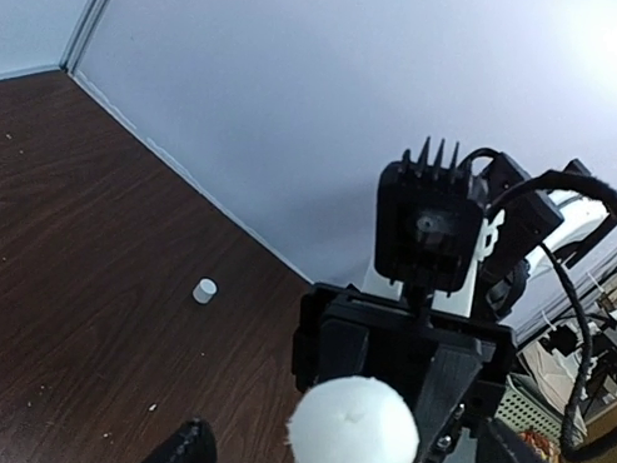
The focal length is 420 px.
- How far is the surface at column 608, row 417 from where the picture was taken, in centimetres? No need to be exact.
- 217 cm.
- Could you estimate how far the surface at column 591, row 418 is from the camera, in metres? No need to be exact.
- The depth is 2.31 m.
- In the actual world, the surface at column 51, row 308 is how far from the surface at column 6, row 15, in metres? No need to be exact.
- Approximately 0.47 m.
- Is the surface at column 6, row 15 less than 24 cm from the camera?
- no
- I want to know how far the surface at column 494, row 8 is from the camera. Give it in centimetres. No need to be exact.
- 52 cm, roughly.
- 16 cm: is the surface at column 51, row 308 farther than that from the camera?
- yes
